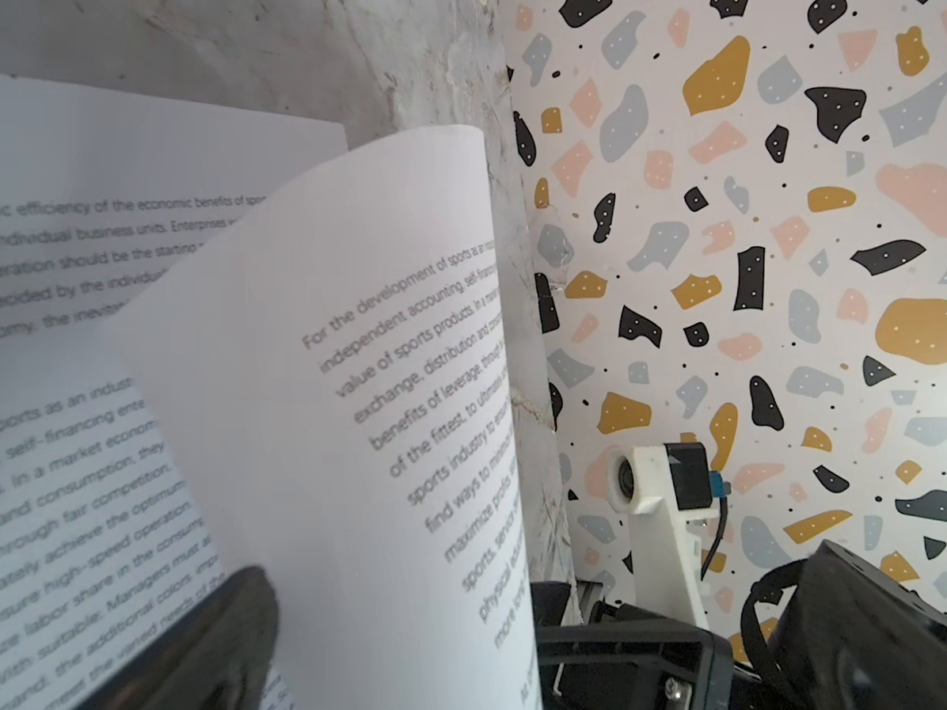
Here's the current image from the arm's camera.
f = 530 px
- how far is the page at (3, 548) in front of gripper along the direction its pointing
Tell me briefly.
- The page at (3, 548) is 2 cm ahead.
- Exercise: find the lateral displacement from the fingertips to the page at (3, 548). Tell me briefly.
- Roughly 12 cm left.
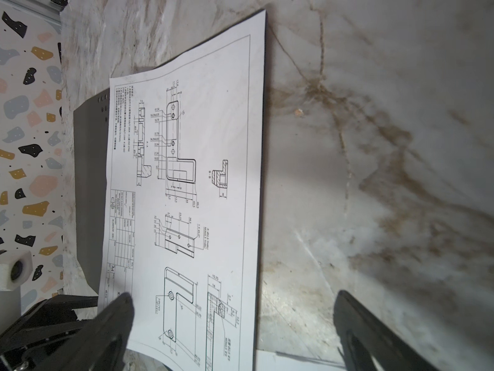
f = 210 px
- how far is the line drawing at (144, 170) in front of gripper along the direction its pointing
Tell me briefly.
- The line drawing at (144, 170) is 16 cm ahead.
- Exercise: find the lateral displacement from the fingertips to the line drawing at (144, 170). Tell me briefly.
- Roughly 10 cm left.
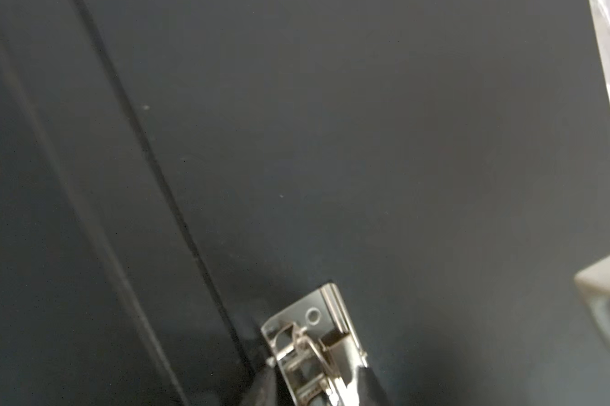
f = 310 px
- how far is the metal clip in front of gripper along the direction its pointing
Tell me briefly.
- The metal clip is 1 cm ahead.
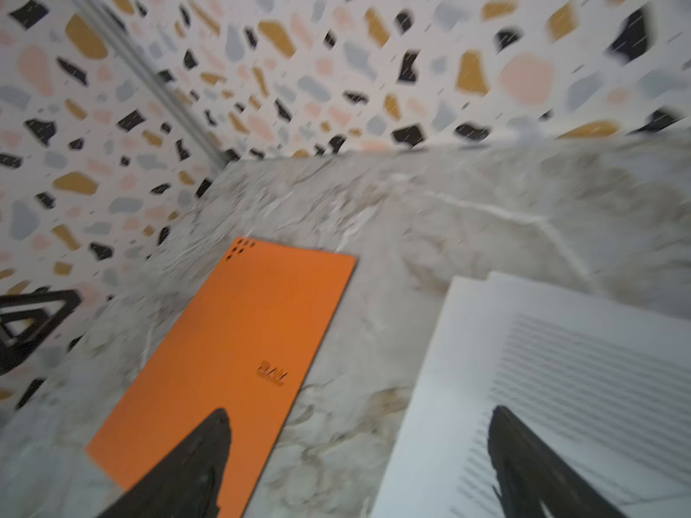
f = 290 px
- how far is the page in front of gripper along the direction its pointing
Tell me briefly.
- The page is 7 cm ahead.
